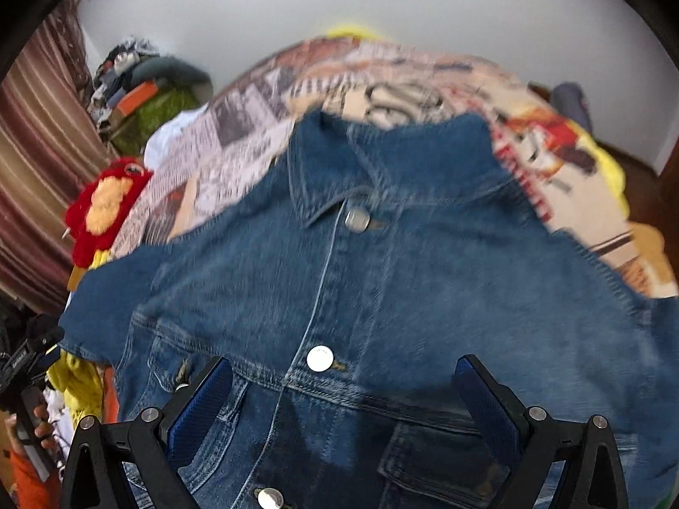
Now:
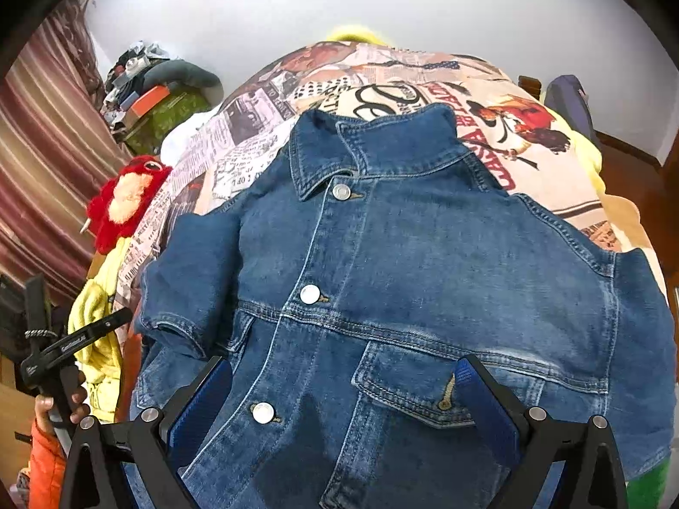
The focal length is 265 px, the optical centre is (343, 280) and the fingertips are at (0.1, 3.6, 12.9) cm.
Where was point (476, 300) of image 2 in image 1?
[520, 365]
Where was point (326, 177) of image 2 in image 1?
[336, 199]
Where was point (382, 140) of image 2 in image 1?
[406, 154]
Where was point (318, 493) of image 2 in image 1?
out of view
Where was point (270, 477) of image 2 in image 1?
out of view
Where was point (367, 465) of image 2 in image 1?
out of view
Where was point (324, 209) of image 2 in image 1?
[335, 242]
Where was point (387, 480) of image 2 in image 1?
out of view
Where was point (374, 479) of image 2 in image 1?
out of view
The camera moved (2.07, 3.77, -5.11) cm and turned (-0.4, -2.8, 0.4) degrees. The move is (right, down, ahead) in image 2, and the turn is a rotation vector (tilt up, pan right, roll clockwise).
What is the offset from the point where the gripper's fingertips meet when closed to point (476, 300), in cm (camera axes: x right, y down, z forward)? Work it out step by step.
Same point in image 1: (520, 365)
Lens distortion: too large to triangulate
Estimated depth ≈ 17.8 cm
Right of the camera ≈ 9.8 cm
Down from the camera ≈ 1.5 cm
From the fingertips = (right, down, depth) − fingertips = (9.8, 1.5, 17.8) − (0.1, 3.6, 12.9) = (9.7, -2.1, 4.9) cm
Between the fingers? no
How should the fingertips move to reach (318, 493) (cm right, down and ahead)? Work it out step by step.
Same point in image 1: out of view, so can't triangulate
Estimated depth ≈ 12.0 cm
Right of the camera ≈ -1.5 cm
Down from the camera ≈ 12.8 cm
From the fingertips = (right, down, depth) − fingertips = (-1.5, 12.8, 12.0) − (0.1, 3.6, 12.9) = (-1.6, 9.2, -0.9) cm
Between the fingers? no
